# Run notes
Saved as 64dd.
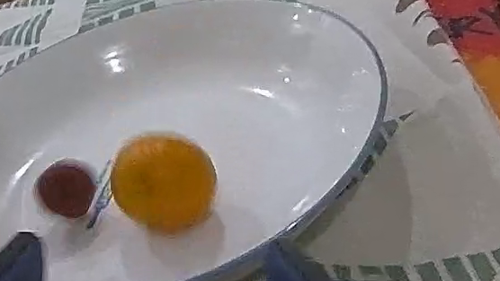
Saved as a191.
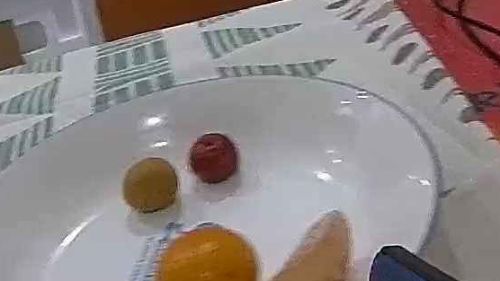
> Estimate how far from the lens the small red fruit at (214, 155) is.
Approx. 32.6 cm.
